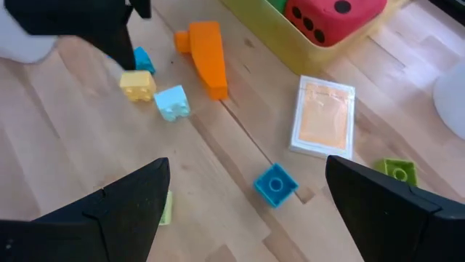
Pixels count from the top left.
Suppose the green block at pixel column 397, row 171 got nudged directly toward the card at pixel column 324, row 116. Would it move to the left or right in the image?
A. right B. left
B. left

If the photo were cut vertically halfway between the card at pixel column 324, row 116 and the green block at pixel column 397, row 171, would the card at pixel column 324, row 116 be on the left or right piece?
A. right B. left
B. left

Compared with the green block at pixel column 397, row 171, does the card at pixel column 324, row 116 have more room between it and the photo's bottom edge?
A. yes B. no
A. yes

